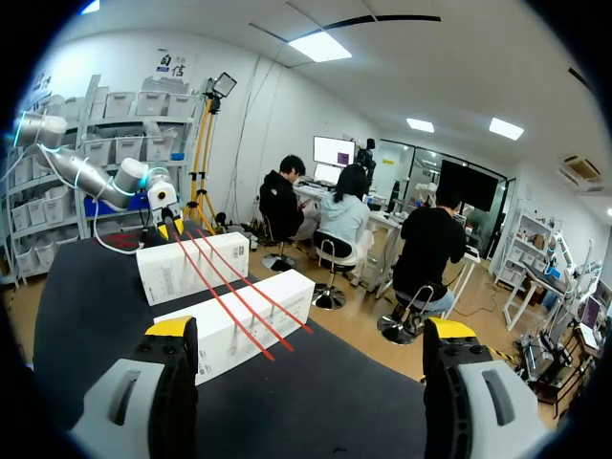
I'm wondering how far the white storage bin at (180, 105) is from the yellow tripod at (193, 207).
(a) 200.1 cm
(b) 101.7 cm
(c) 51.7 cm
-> (b) 101.7 cm
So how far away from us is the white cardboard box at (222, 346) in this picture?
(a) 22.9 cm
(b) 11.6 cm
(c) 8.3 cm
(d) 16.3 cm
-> (a) 22.9 cm
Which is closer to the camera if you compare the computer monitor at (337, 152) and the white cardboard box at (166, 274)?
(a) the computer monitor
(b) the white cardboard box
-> (b) the white cardboard box
